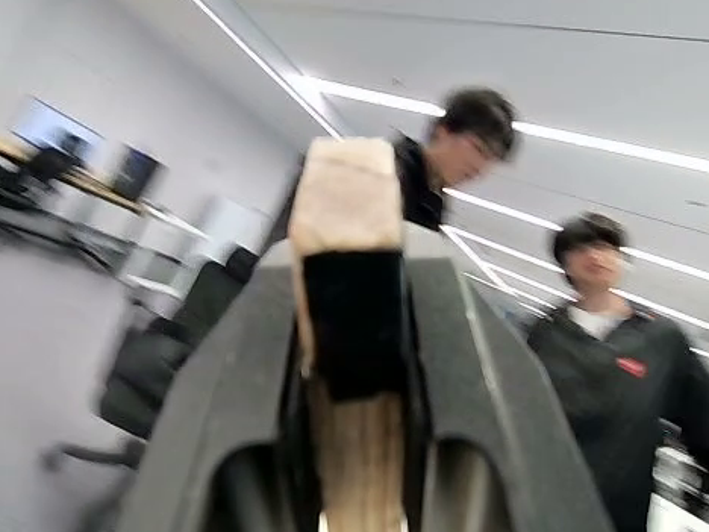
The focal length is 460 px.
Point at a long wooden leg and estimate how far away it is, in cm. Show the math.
Pixel: (347, 223)
Opposite edges: (302, 350), (399, 350)
Apparent size = 399 - 302 = 97 px
True size ≈ 1.4 cm
Distance from the camera = focal length · true size / apparent size = 460 · 1.4 / 97 = 6.6 cm
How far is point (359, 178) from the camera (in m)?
0.069
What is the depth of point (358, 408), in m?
0.069
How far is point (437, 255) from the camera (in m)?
0.076
